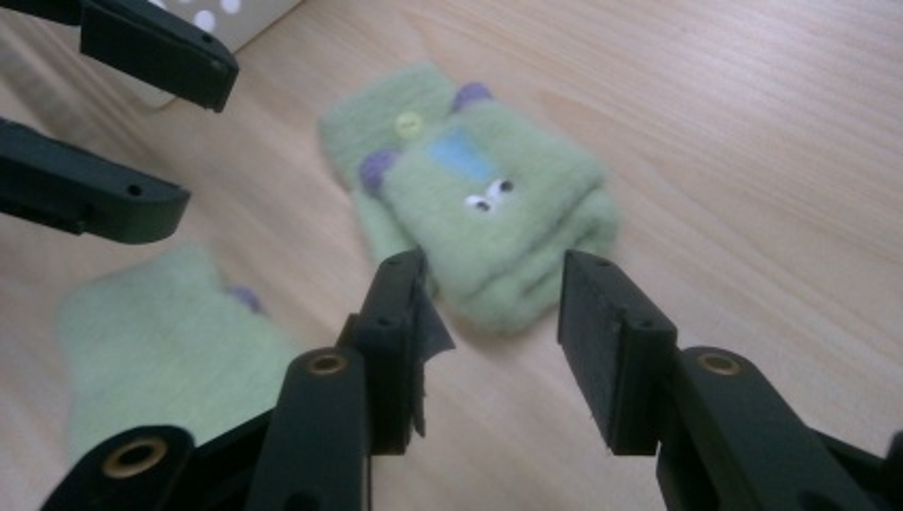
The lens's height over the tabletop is 15.4 cm.
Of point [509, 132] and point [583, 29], point [583, 29] is lower.
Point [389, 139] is 1.5 cm above the tabletop.
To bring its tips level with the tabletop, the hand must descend 4.8 cm.
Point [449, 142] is 1.9 cm above the tabletop.
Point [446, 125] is 1.7 cm above the tabletop.
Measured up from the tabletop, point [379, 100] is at 1.9 cm.
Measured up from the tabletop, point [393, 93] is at 1.9 cm.
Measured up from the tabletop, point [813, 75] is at 0.0 cm.
